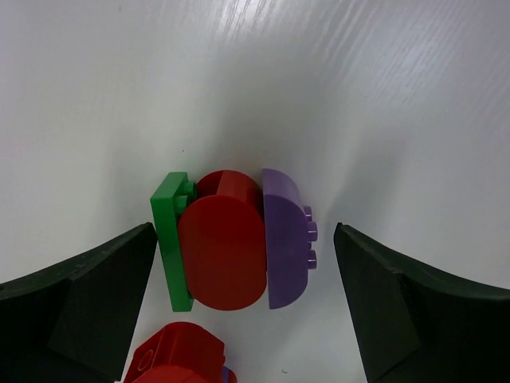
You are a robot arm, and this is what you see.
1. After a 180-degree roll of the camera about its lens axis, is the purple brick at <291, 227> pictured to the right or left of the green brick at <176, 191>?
left
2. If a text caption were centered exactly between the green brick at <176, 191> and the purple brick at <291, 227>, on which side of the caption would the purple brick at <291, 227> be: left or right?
right
